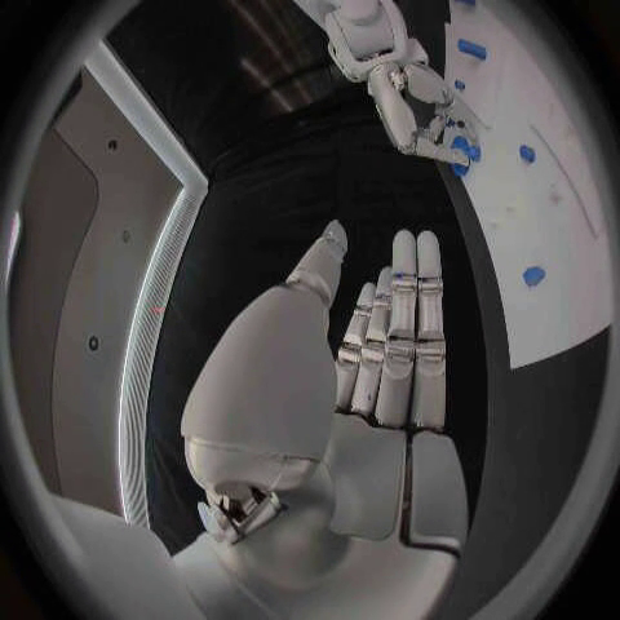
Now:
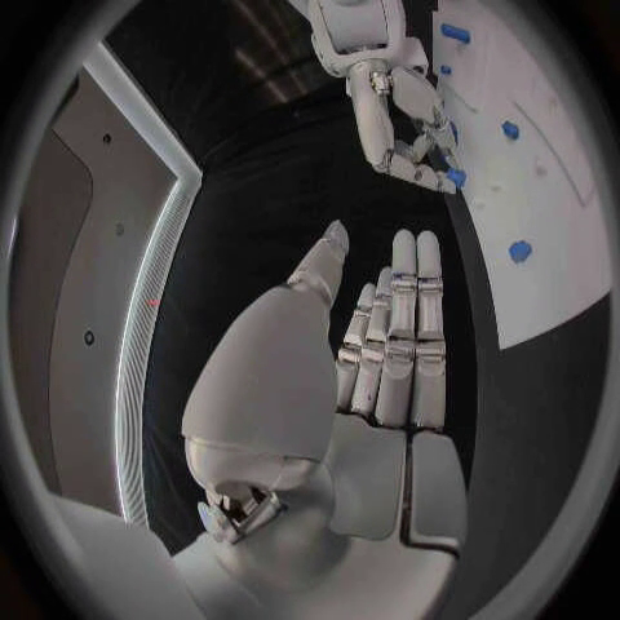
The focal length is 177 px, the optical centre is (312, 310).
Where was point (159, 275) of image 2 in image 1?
[164, 282]
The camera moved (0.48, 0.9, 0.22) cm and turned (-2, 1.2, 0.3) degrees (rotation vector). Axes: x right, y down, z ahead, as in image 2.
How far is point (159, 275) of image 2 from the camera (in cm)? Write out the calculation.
In image 1: (164, 282)
Lens distortion: too large to triangulate
Depth ~ 102.1 cm
